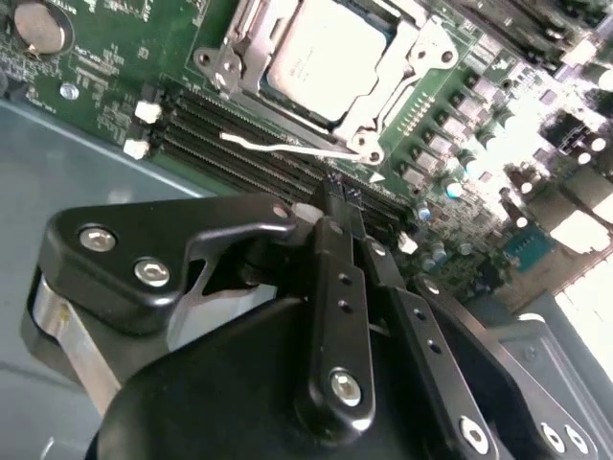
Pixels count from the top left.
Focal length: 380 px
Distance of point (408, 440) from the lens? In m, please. That's 0.066 m.
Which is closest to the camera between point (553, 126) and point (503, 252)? Going with point (553, 126).
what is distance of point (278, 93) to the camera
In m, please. Roughly 0.175 m.
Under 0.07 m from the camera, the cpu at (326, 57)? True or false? False
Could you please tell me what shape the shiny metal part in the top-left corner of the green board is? It is round, like a coin.
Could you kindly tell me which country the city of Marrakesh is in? Marrakesh is in Morocco.
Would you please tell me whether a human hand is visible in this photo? No, none is visible.
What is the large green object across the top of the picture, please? A computer circuit board.
